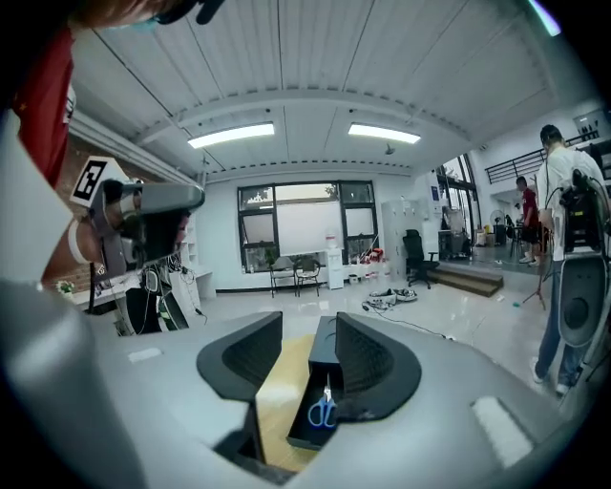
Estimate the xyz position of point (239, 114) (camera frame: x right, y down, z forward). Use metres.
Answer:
(-0.896, -1.669, 1.406)

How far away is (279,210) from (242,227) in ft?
3.222

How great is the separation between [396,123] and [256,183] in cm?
310.5

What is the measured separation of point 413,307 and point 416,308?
43 millimetres

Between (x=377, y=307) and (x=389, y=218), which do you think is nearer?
(x=377, y=307)

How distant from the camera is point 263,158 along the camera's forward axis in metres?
2.600

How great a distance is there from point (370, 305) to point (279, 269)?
194.4 centimetres

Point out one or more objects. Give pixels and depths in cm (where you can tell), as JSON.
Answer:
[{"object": "box", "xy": [325, 347], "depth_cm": 34.9}, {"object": "scissors", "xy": [324, 410]}]

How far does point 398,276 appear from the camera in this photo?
2793 mm

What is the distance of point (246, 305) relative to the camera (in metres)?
2.339

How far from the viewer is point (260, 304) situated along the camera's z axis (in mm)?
2354

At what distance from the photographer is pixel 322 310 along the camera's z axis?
1977mm

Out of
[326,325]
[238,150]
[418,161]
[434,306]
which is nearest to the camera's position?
[326,325]

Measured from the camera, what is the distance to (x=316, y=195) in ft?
11.085

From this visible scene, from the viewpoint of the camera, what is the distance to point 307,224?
3.385m

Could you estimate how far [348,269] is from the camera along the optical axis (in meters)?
3.088

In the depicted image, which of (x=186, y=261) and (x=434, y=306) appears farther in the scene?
(x=186, y=261)

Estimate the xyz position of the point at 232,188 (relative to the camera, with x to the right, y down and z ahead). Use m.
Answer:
(-1.766, -1.242, 3.044)
